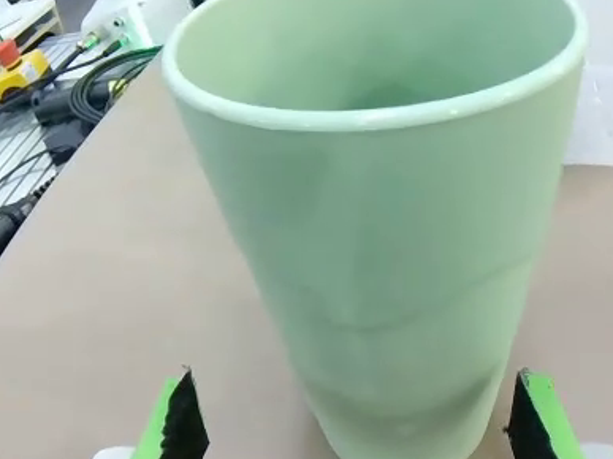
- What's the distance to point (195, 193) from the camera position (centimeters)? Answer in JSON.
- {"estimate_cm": 34.2}
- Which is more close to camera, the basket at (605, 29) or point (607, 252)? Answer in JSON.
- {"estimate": "point (607, 252)"}
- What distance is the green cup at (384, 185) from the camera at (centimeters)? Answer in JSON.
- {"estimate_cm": 8.7}
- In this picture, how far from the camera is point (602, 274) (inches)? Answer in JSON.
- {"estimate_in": 9.7}
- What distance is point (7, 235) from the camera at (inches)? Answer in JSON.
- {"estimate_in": 20.6}
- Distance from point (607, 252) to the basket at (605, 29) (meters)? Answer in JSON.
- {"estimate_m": 0.171}
